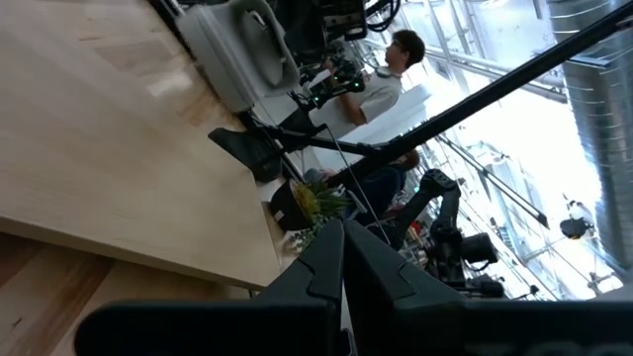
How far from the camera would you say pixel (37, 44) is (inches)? Approximately 9.2 in.
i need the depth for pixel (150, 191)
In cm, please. Approximately 26.7 cm.
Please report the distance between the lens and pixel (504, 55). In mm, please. Approximately 3498 mm.
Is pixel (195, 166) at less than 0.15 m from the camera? No.
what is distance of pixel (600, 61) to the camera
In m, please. Approximately 2.169 m.
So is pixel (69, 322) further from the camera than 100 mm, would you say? Yes.
